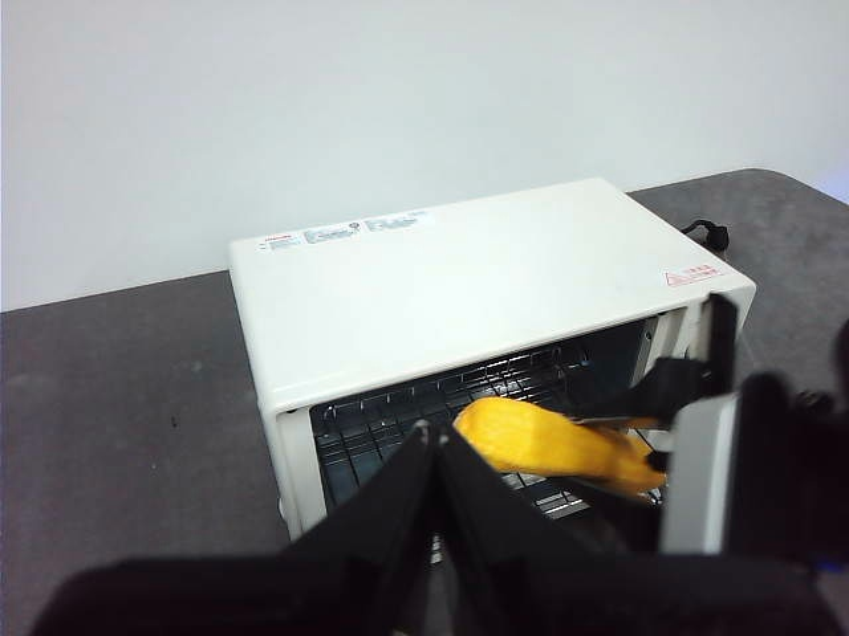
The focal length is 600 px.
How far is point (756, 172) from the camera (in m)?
1.050
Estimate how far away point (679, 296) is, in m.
0.421
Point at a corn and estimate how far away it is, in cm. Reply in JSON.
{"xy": [523, 437], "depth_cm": 31.9}
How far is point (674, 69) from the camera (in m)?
0.915
